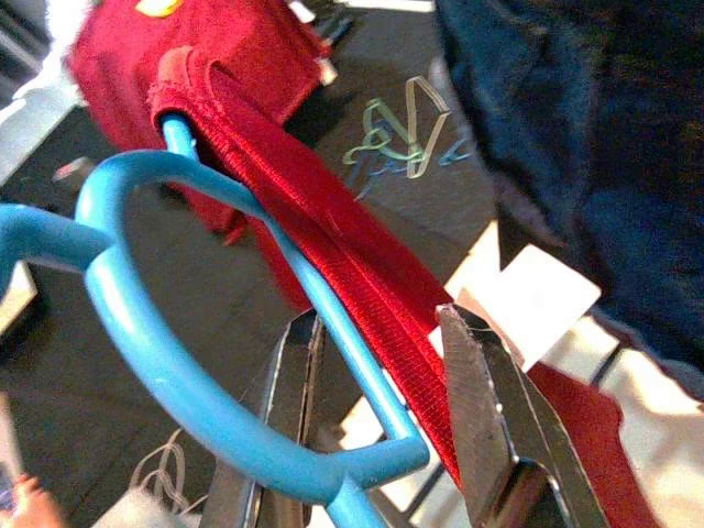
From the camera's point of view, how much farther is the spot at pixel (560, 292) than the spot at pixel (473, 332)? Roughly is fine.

about 1 in

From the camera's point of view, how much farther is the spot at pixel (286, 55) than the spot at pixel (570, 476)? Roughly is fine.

about 43 in

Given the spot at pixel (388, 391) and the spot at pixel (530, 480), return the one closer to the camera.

the spot at pixel (530, 480)

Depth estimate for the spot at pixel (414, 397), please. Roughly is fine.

about 4 in

